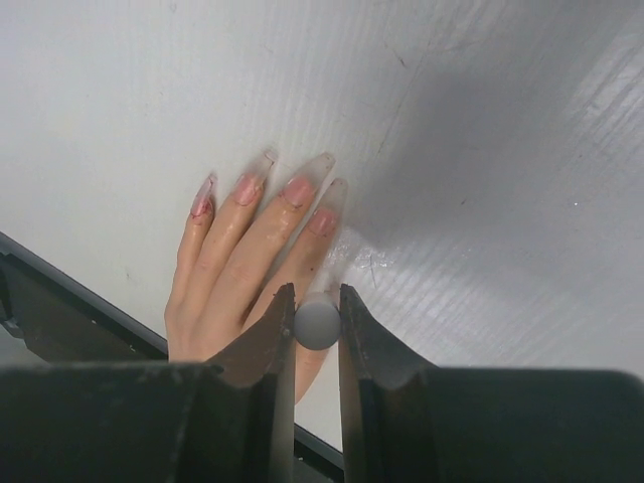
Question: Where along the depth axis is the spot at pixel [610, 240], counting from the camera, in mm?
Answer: ~119 mm

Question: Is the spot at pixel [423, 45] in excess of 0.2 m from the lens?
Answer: no

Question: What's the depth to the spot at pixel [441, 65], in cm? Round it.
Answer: ~11 cm

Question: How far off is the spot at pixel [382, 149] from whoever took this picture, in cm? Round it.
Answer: ~13 cm

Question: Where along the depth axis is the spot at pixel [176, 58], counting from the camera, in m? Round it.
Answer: ~0.15 m

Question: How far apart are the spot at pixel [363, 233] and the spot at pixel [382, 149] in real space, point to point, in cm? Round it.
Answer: ~4 cm

